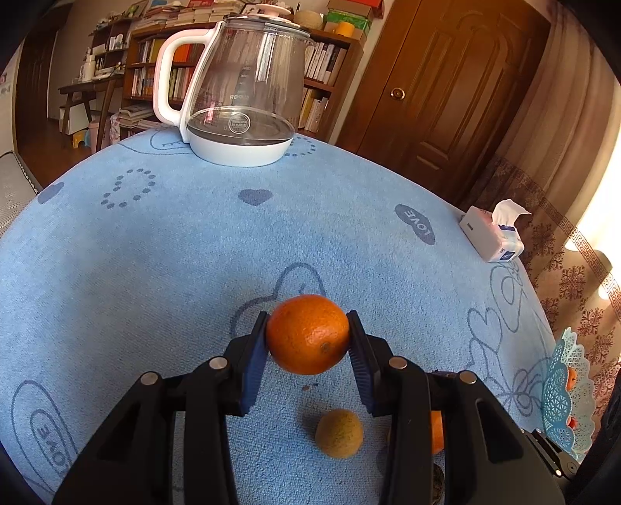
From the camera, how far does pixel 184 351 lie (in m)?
0.115

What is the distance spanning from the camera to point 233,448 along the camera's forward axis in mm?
88

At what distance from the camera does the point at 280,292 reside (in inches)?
6.49

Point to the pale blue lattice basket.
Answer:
(558, 392)

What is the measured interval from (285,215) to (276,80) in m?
0.167

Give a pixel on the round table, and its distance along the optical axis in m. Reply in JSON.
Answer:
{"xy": [195, 241], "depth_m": 0.168}

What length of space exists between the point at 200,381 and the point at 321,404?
0.277 feet

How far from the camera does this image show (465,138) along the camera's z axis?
0.970 m

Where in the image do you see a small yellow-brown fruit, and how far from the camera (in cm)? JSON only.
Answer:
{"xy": [339, 432], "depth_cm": 9.2}

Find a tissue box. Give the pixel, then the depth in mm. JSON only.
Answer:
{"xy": [491, 235], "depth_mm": 295}

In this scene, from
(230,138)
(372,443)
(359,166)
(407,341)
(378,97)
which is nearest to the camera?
(372,443)

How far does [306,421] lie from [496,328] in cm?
24.5

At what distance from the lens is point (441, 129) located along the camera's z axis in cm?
99.7

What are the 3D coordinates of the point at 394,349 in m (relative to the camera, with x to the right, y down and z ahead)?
(0.065, 0.069, 0.159)

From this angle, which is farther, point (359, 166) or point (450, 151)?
point (450, 151)

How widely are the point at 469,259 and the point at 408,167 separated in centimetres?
107.8

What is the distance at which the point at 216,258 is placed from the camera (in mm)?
165

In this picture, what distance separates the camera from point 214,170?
23.9 cm

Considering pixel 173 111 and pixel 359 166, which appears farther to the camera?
pixel 359 166

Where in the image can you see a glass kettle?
[236, 89]

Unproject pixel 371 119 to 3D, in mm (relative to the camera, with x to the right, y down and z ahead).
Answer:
(344, -734, 1100)

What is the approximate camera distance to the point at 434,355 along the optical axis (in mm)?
164
